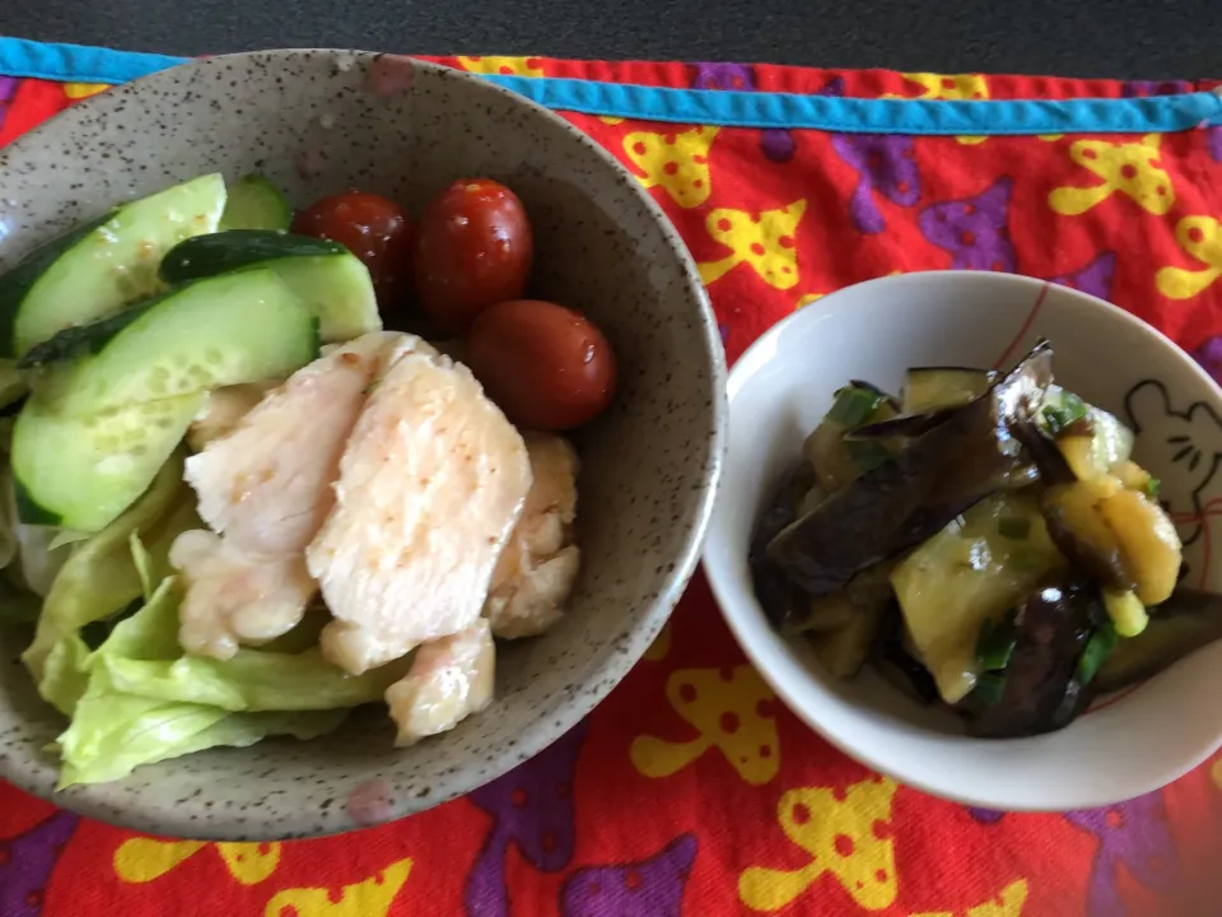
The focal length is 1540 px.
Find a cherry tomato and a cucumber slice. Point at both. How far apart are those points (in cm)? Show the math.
Cherry tomato: pixel (471, 252), depth ≈ 32.4 cm
Cucumber slice: pixel (178, 344), depth ≈ 29.5 cm
Offset across the image ≈ 5.7 cm
Depth offset = 32.4 - 29.5 = 2.9 cm
Total distance = sqrt(offset across the image^2 + depth offset^2) = sqrt(5.7^2 + 2.9^2) = 6.4 cm
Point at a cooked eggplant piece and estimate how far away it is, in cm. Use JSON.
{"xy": [915, 485], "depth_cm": 30.8}
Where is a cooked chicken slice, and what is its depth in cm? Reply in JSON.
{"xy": [418, 513], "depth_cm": 30.4}
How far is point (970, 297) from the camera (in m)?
0.36
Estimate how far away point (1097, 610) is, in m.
0.31
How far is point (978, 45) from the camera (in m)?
0.46
